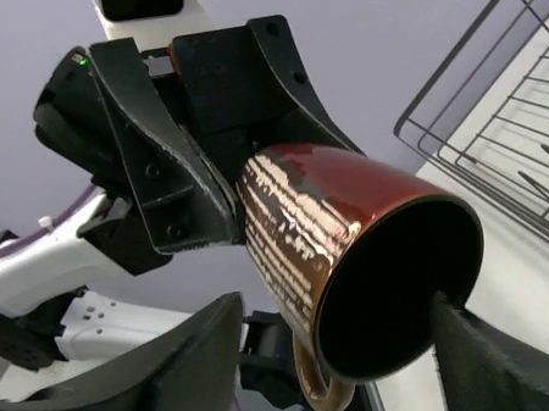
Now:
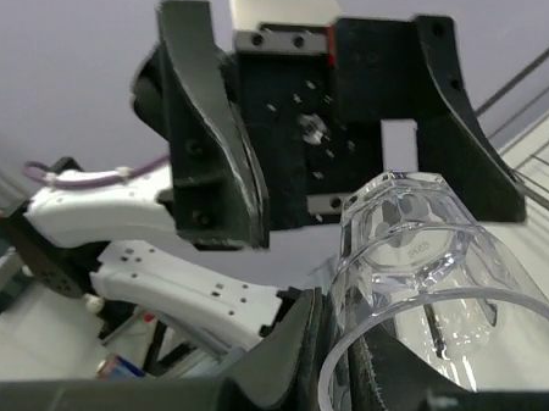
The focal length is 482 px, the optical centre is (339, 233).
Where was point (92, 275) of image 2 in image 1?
[57, 339]
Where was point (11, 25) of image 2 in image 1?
out of view
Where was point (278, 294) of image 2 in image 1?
[243, 324]
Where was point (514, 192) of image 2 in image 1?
moved
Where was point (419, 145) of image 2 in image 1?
moved
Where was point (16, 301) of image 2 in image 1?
hidden
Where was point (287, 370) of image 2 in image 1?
on the gripper
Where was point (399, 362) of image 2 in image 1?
on the gripper
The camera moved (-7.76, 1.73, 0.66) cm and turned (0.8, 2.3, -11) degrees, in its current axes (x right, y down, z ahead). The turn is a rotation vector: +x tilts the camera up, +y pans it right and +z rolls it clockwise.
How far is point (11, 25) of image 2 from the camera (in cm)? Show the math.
Match in image 1: out of view, so can't triangulate
Depth by eye ~ 59.6 cm
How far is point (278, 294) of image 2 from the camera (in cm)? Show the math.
Match in image 1: (243, 324)
Lens distortion: small
Without the rotation = (243, 324) rotated by (-0.8, -2.3, 11) degrees = (206, 310)
Shift in x = 206 - 278 = -72 px
Pixels from centre = 206 - 339 = -133 px
Depth = (focal length * move right - pixels from centre * move ahead) / shift = (482 * (-7.76) - (-133) * 0.66) / (-72) = (-3740.32 - (-87.78)) / (-72) = -3652.54 / (-72) = 50.7 cm
